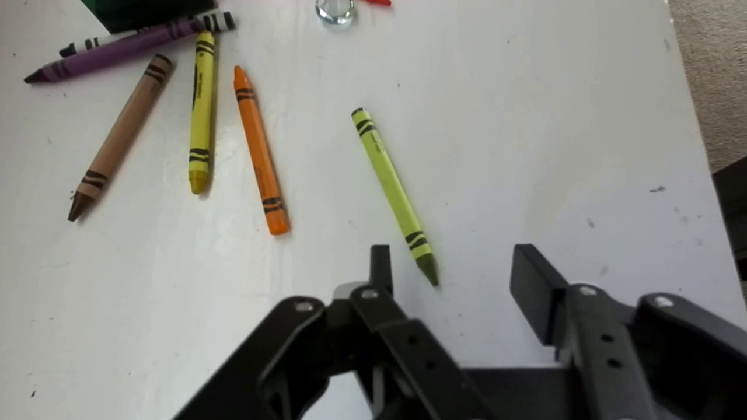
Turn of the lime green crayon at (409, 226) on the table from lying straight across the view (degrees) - 68 degrees
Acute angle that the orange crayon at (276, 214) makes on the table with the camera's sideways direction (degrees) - 73 degrees
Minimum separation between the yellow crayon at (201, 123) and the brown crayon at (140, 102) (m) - 0.014 metres
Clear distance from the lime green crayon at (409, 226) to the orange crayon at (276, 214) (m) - 0.043 metres
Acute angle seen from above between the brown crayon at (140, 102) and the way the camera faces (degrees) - 21 degrees
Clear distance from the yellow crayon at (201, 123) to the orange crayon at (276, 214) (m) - 0.011 metres
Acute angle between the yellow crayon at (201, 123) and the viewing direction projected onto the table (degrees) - 3 degrees
